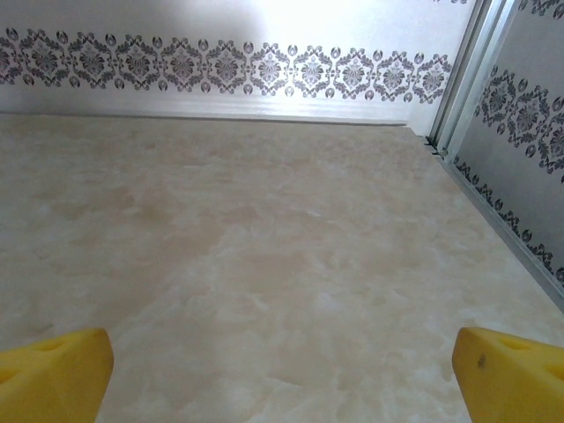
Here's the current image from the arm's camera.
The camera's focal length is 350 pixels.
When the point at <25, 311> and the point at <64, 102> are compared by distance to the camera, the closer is the point at <25, 311>.
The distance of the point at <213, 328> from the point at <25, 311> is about 5.2 inches.
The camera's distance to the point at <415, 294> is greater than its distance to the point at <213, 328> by 1.4 inches.
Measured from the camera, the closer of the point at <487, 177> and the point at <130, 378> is the point at <130, 378>.
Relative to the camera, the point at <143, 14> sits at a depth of 17.0 inches.
